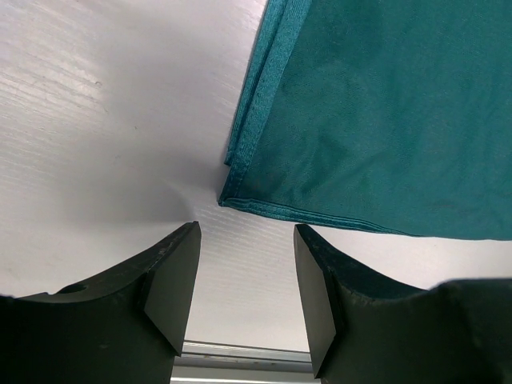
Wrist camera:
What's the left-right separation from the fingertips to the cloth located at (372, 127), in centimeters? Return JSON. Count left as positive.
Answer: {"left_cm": -6.4}
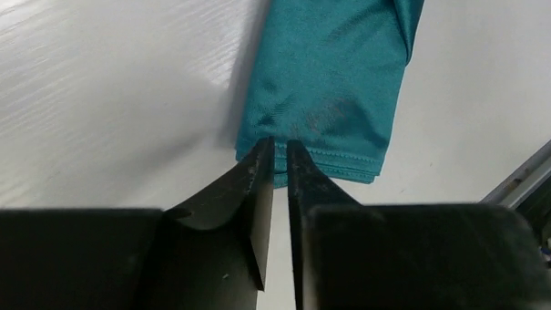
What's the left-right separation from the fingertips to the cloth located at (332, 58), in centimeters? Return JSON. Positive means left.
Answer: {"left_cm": -2.6}
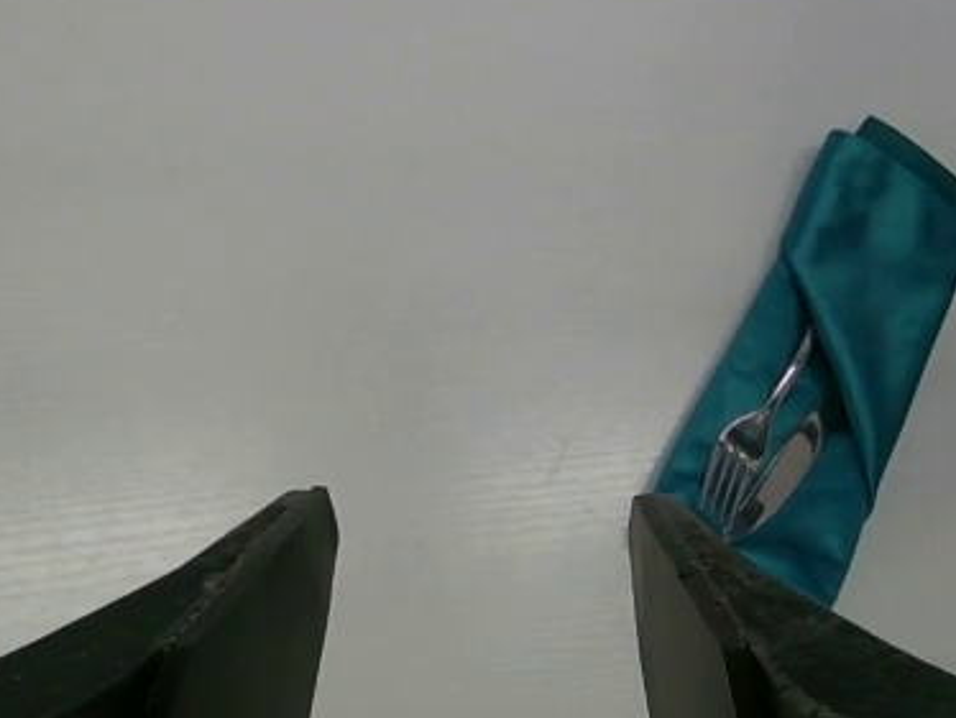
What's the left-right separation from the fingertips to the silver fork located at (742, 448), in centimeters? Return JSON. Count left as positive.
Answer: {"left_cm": -10.7}
